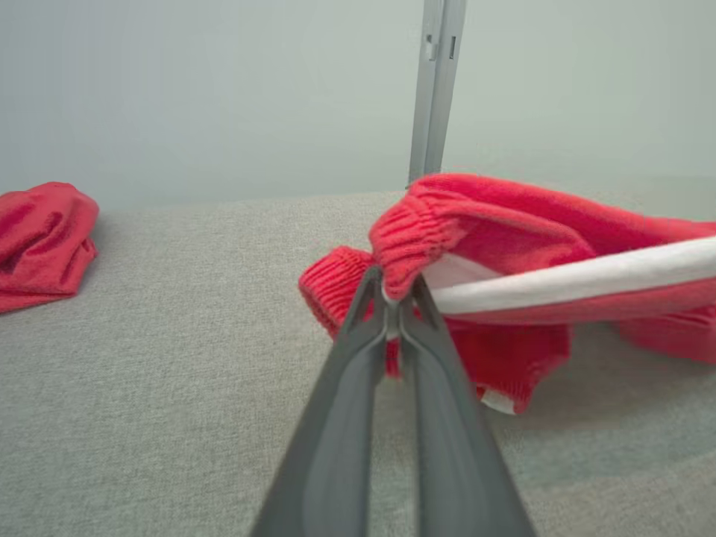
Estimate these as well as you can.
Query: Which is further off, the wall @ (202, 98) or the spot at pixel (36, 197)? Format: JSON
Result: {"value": "wall @ (202, 98)"}
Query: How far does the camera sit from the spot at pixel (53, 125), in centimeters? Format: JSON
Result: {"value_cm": 52.3}
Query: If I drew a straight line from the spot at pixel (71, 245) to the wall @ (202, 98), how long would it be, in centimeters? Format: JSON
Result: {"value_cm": 37.4}
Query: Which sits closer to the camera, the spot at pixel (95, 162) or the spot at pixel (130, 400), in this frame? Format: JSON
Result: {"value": "spot at pixel (130, 400)"}
